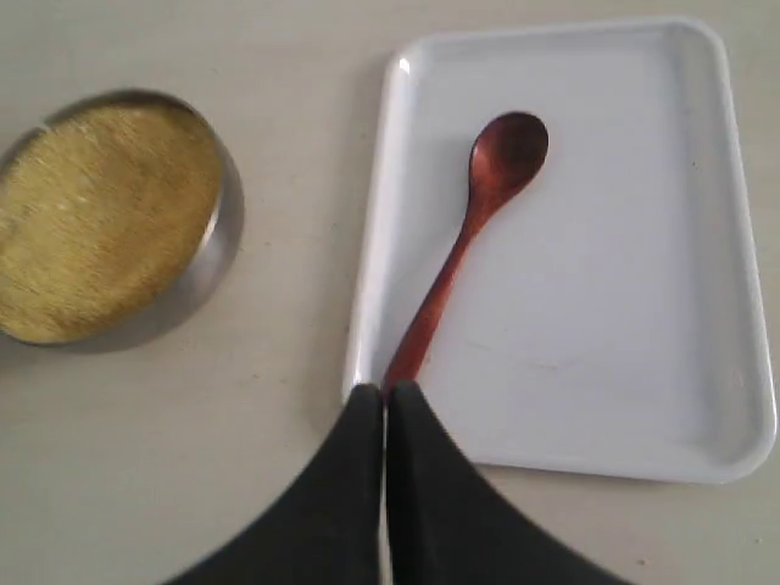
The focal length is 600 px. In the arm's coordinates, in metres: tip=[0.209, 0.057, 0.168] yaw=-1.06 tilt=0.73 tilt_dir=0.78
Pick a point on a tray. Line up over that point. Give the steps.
Tray: at (600, 346)
Where the gripper would land: (466, 462)
Gap right in the image ≈ 0.067 m
Gap up in the image ≈ 0.056 m
Image right, in the arm's axes = (cos(yaw), sin(yaw)) = (cos(-1.06), sin(-1.06)) = (0.489, -0.872)
Image up, in the arm's axes = (-sin(yaw), cos(yaw)) = (0.872, 0.489)
Move = gap right * image right + gap up * image up = 0.067 * (0.489, -0.872) + 0.056 * (0.872, 0.489) = (0.082, -0.031) m
Goal = tip + move = (0.209, 0.057) + (0.082, -0.031) = (0.291, 0.026) m
Length of the move = sqrt(0.082^2 + (-0.031)^2) = 0.088 m
Lined up before the move (within 0.02 m)? 0.088 >= 0.02, so no
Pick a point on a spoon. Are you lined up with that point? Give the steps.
Spoon: at (510, 149)
Where the gripper would land: (466, 462)
Gap right in the image ≈ 0.029 m
Gap up in the image ≈ 0.172 m
Image right, in the arm's axes = (cos(yaw), sin(yaw)) = (cos(-1.06), sin(-1.06)) = (0.489, -0.872)
Image up, in the arm's axes = (-sin(yaw), cos(yaw)) = (0.872, 0.489)
Move = gap right * image right + gap up * image up = 0.029 * (0.489, -0.872) + 0.172 * (0.872, 0.489) = (0.164, 0.059) m
Goal = tip + move = (0.209, 0.057) + (0.164, 0.059) = (0.373, 0.116) m
Length of the move = sqrt(0.164^2 + 0.059^2) = 0.174 m
Lined up (within 0.02 m)? 0.174 >= 0.02, so no
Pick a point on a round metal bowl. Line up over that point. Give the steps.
Round metal bowl: at (196, 283)
Where the gripper would land: (466, 462)
Gap right in the image ≈ -0.125 m
Gap up in the image ≈ 0.080 m
Image right, in the arm's axes = (cos(yaw), sin(yaw)) = (cos(-1.06), sin(-1.06)) = (0.489, -0.872)
Image up, in the arm's axes = (-sin(yaw), cos(yaw)) = (0.872, 0.489)
Move = gap right * image right + gap up * image up = -0.125 * (0.489, -0.872) + 0.080 * (0.872, 0.489) = (0.009, 0.148) m
Goal = tip + move = (0.209, 0.057) + (0.009, 0.148) = (0.218, 0.205) m
Length of the move = sqrt(0.009^2 + 0.148^2) = 0.148 m
Lined up before the move (within 0.02 m)? 0.148 >= 0.02, so no
